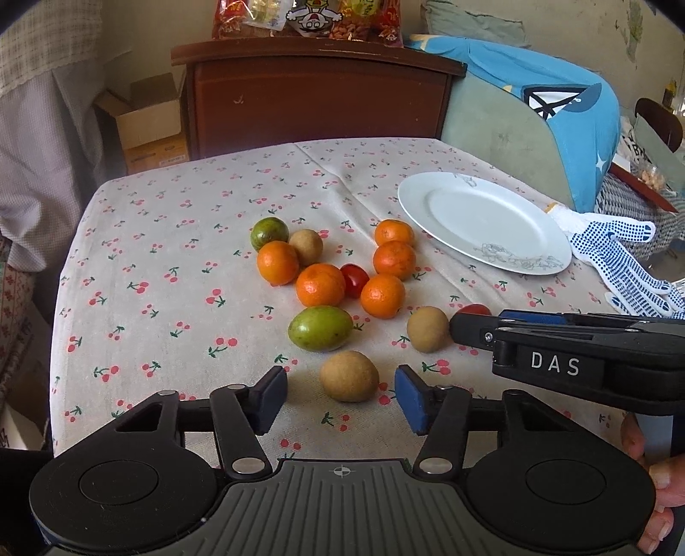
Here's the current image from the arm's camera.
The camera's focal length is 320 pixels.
What is the distance between the camera and the brown fruit near (349, 376) in cm?
Its depth is about 14.9 centimeters.
If you measured from the camera, would the surface at (111, 395) or the counter near (171, 239) be closer?
It looks like the surface at (111, 395) is nearer.
Next: the surface at (418, 468) or the surface at (371, 438), which is closer to the camera?
I'd say the surface at (418, 468).
